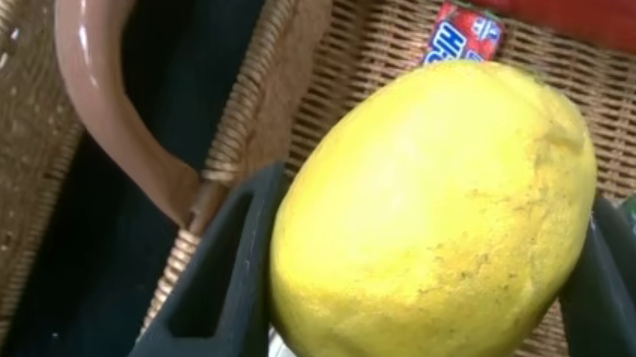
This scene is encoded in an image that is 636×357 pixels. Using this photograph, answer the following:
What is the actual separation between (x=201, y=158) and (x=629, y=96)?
0.202m

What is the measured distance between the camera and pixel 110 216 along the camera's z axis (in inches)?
8.80

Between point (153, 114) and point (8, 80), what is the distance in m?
0.061

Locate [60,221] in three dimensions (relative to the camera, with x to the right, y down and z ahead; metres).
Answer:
(-0.111, 0.019, 0.224)

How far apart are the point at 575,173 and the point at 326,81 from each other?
152 millimetres

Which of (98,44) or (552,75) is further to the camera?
(552,75)

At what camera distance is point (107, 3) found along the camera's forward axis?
0.112 meters

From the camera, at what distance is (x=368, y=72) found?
0.757ft

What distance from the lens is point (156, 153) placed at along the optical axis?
13.1cm

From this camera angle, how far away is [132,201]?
0.738ft

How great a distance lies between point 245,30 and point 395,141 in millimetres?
171

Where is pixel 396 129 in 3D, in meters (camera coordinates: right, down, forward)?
(0.015, -0.009, 0.092)

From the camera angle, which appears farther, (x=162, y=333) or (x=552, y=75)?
(x=552, y=75)

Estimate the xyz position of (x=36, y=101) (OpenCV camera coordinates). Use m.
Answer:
(-0.105, -0.029, 0.199)

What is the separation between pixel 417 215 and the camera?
0.277ft

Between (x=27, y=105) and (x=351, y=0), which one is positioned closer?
(x=27, y=105)

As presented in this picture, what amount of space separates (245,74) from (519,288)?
0.360 ft

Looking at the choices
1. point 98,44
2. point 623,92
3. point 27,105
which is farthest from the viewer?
point 623,92

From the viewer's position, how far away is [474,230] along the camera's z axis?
8.3 cm

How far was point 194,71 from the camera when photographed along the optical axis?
0.784 feet

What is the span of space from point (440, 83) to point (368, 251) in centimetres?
3.6

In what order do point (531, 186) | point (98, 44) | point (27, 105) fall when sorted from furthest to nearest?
point (27, 105)
point (98, 44)
point (531, 186)

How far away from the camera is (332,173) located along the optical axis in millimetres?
97
